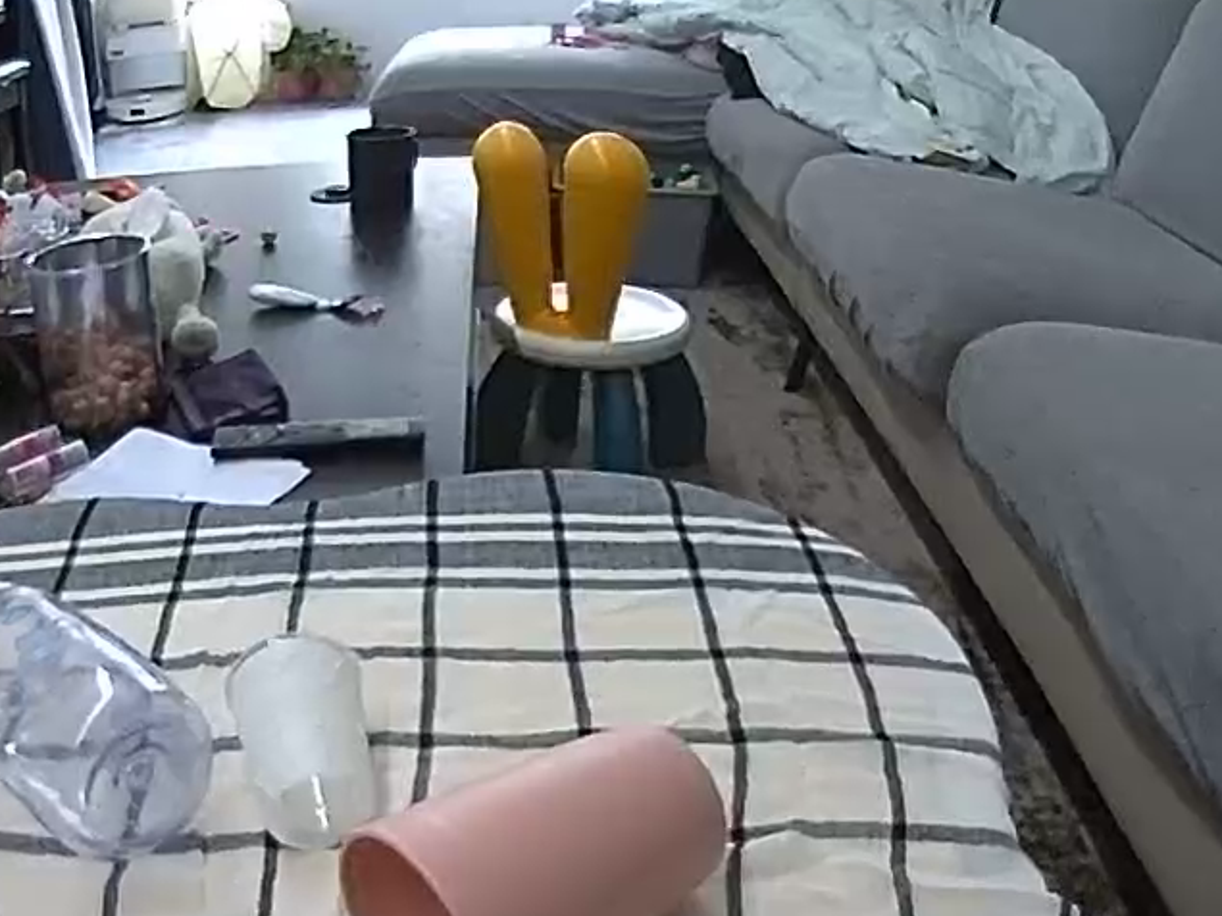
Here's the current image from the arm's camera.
1. If a sheet slid horizontally across the camera's lens and covered the frosted cup at (x=291, y=693) before the pink cup at (x=483, y=903), which side did it come in from, left or right?
Left.
2. If the frosted cup at (x=291, y=693) tows the pink cup at (x=483, y=903) behind it, which way is the pair heading in the image, right or left?
Left.
